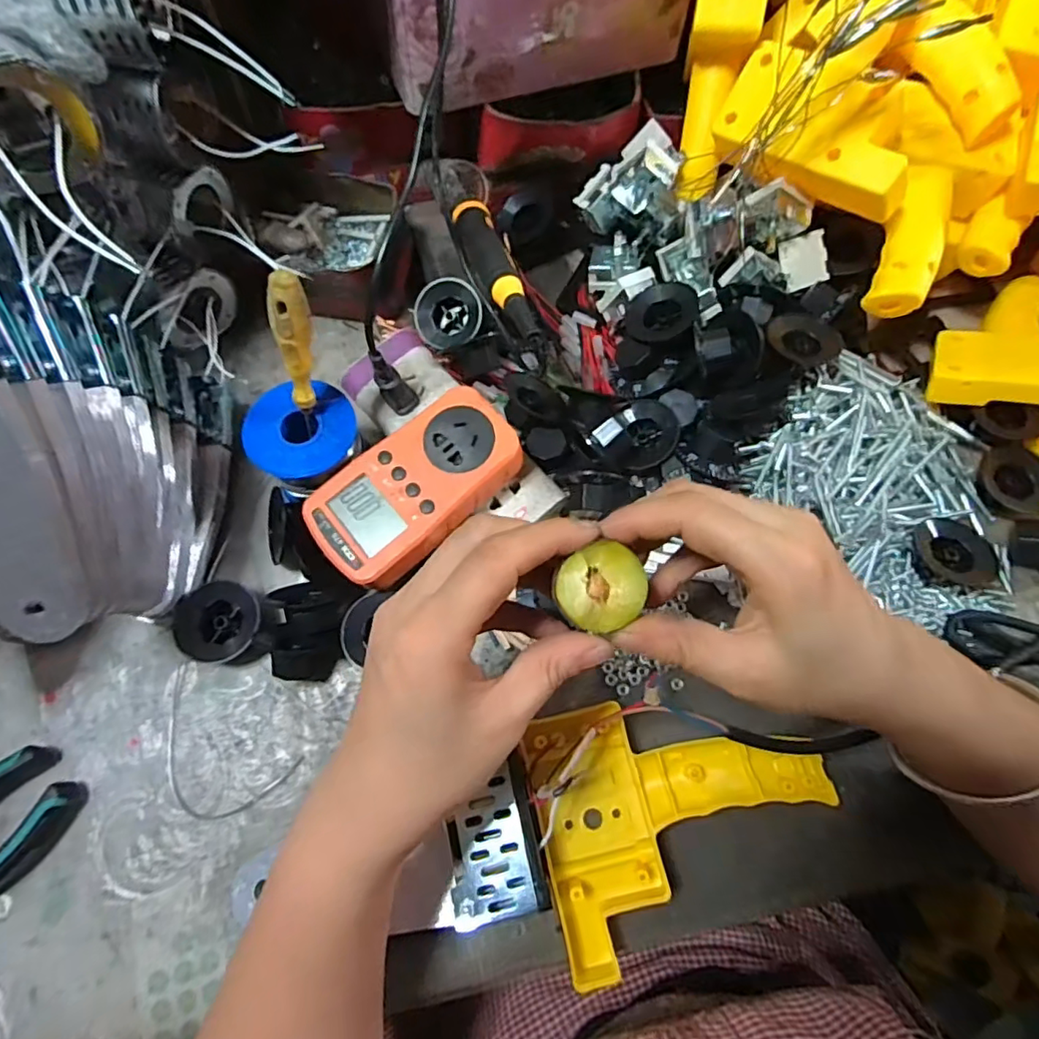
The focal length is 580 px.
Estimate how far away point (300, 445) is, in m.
0.34
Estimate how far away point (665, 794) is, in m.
0.29
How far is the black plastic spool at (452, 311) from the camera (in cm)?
43.3
